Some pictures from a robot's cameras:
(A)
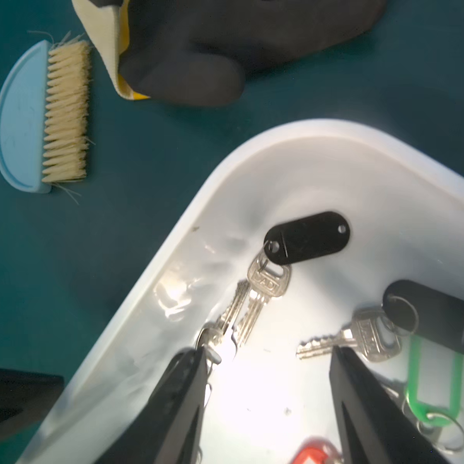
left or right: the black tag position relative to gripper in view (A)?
right
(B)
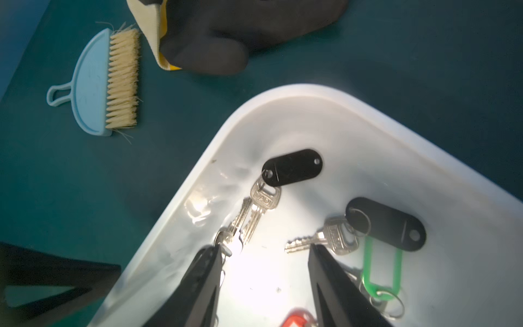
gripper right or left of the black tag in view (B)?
left
